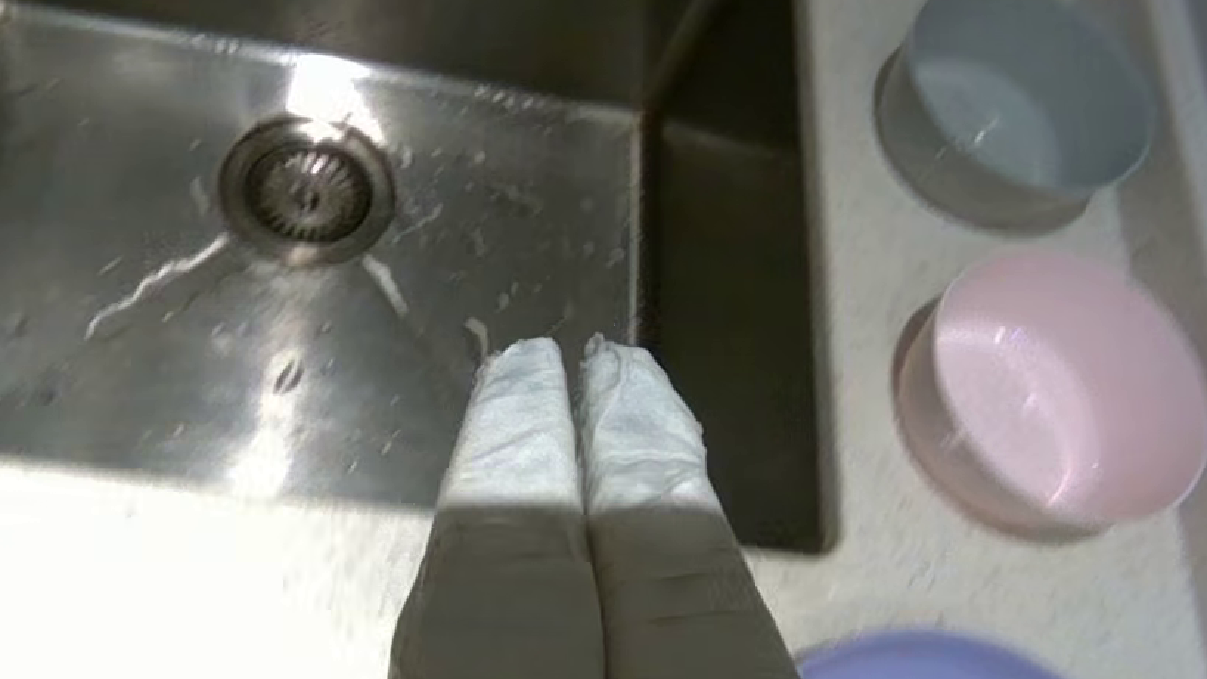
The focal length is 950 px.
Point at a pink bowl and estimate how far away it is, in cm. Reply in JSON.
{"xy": [1054, 390], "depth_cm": 42.9}
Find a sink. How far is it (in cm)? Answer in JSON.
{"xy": [118, 315], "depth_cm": 61.3}
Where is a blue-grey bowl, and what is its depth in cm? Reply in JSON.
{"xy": [1011, 99], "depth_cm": 48.7}
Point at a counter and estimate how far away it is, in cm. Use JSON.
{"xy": [886, 267], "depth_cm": 44.2}
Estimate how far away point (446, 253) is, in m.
0.67
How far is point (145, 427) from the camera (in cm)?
58.9
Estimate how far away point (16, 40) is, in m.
0.67
